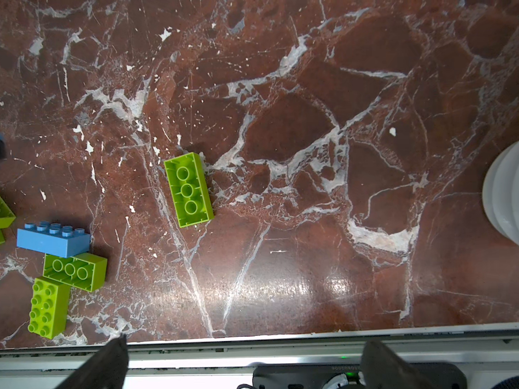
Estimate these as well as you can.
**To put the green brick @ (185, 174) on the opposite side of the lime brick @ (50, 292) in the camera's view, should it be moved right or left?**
Left

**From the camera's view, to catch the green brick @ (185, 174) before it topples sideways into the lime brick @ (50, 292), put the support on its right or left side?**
Left

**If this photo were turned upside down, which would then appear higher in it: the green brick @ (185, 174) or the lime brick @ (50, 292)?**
The lime brick

